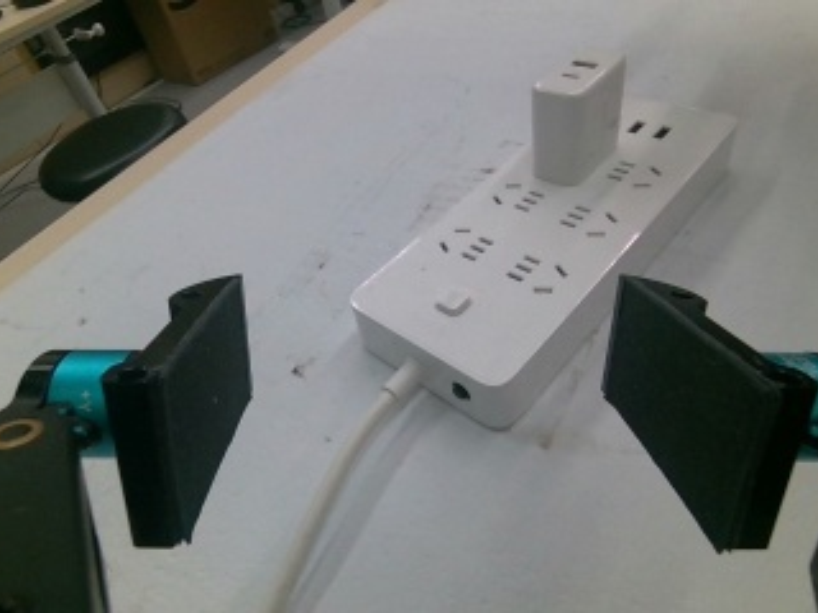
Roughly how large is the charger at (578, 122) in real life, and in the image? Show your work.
Physical span ≈ 5.9 cm
Endpoints: (578, 57), (578, 182)
Apparent span = 182 - 57 = 125 px
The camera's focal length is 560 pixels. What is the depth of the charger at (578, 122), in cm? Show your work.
Depth = focal length * physical span / apparent span = 560 * 5.9 / 125 = 26.4 cm
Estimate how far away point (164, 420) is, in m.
0.075
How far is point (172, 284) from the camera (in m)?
0.339
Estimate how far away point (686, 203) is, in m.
0.271
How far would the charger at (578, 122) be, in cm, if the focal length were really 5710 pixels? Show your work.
Depth = focal length * physical span / apparent span = 5710 * 5.9 / 125 = 269.5 cm
